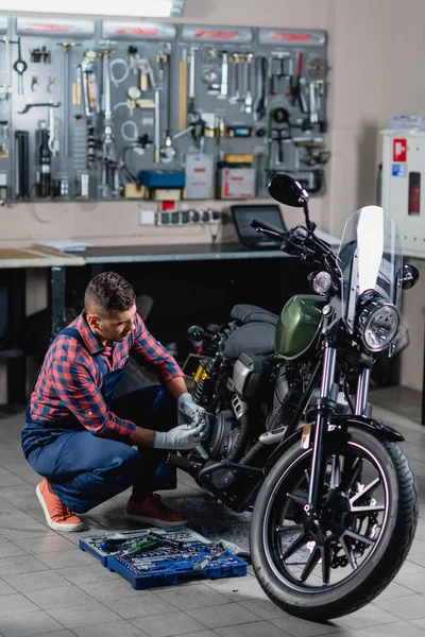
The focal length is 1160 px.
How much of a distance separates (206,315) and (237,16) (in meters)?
1.85

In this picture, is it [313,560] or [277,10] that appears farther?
[277,10]

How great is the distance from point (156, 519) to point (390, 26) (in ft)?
13.4

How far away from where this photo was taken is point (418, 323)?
725 centimetres

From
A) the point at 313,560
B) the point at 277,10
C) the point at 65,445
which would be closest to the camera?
the point at 313,560

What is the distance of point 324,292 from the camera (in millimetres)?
3711

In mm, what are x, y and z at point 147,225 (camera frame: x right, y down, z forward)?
(-397, -564, 7055)

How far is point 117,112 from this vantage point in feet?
22.5

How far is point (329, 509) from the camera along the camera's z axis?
11.5ft

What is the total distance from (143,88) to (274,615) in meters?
4.02

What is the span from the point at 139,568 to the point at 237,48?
4101 millimetres

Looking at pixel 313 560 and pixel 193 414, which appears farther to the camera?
pixel 193 414

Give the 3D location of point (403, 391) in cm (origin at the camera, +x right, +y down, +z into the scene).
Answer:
(118, 45, 721)

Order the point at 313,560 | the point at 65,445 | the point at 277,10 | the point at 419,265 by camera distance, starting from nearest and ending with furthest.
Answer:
the point at 313,560, the point at 65,445, the point at 419,265, the point at 277,10

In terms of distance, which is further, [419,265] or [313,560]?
[419,265]

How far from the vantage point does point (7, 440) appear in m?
5.85

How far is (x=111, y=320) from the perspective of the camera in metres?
4.09

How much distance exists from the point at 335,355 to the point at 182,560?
904mm

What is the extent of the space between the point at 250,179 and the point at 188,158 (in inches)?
17.1

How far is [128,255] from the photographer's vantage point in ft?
21.1

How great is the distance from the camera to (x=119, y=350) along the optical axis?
4.32 m

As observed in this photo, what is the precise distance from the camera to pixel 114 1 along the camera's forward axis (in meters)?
6.65

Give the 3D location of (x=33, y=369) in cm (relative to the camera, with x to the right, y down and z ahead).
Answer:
(-105, 30, 682)
